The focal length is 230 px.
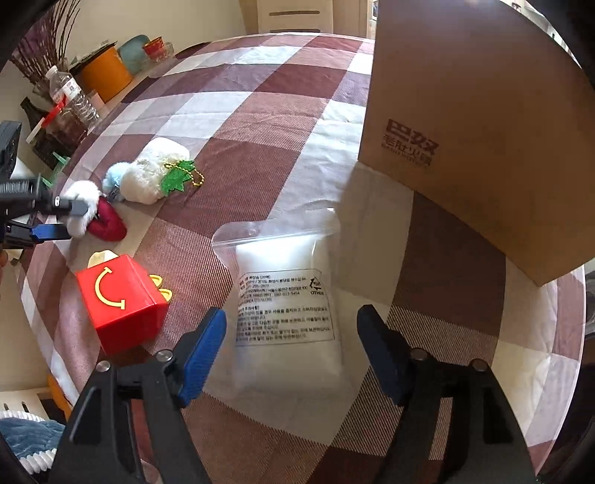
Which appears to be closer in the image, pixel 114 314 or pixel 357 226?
pixel 114 314

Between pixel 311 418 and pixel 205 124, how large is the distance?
301mm

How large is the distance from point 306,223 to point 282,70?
10.75 inches

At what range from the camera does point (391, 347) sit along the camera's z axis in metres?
0.076

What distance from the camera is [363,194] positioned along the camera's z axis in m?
0.168

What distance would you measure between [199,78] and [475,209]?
0.438m

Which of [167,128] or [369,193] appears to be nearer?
[369,193]

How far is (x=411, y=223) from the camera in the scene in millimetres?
155

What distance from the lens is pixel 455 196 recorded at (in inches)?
5.43

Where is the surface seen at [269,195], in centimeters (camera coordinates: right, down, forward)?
(-1.8, -4.2, 17.6)

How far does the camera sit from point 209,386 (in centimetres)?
12.7

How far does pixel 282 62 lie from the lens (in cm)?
28.2

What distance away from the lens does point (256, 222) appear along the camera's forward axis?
16.8cm

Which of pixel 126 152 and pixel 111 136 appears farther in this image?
pixel 111 136

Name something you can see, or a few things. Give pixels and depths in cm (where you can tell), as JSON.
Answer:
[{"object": "cardboard box", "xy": [475, 123]}, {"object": "clear bag", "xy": [286, 298]}, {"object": "red box", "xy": [123, 305], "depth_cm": 10.6}, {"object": "checked counter", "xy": [260, 111], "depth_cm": 22.5}, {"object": "cream plush", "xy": [152, 174], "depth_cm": 16.3}]

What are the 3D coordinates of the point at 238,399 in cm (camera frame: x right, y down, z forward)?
(-3.4, 9.7, 12.2)

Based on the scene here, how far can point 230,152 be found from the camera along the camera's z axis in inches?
7.96

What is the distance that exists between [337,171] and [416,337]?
14.0 centimetres
